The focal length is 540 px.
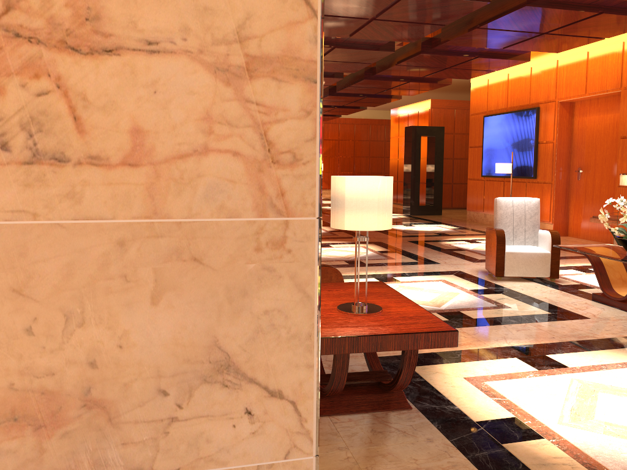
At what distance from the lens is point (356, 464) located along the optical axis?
2413mm

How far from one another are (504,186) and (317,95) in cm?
1180

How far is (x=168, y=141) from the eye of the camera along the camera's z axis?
120 centimetres

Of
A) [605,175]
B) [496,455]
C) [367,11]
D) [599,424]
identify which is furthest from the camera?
[605,175]

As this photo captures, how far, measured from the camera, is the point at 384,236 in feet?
34.4

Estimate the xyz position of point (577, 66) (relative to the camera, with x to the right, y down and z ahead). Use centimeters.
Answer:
(485, -270, 997)

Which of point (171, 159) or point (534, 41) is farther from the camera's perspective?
point (534, 41)

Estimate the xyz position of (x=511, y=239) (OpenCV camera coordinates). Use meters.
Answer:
(2.47, 0.33, 6.77)

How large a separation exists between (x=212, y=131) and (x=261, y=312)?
0.44m

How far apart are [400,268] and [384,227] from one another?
4440 millimetres

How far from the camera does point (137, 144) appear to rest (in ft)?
3.89

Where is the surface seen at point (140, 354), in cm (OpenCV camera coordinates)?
(-39, 32, 122)

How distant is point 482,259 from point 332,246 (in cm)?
243

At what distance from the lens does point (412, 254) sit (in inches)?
326

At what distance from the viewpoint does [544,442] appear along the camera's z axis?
2622 millimetres

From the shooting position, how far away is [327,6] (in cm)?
664

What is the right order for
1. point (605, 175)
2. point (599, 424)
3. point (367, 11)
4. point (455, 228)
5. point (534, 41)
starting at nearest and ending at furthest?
point (599, 424) → point (367, 11) → point (534, 41) → point (605, 175) → point (455, 228)

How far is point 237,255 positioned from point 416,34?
7448 millimetres

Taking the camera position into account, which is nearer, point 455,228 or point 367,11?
point 367,11

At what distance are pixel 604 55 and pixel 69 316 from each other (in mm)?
10289

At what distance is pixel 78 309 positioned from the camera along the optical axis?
1.18m

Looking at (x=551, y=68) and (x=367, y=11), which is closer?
(x=367, y=11)

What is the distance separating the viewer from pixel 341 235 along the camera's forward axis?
10602 mm
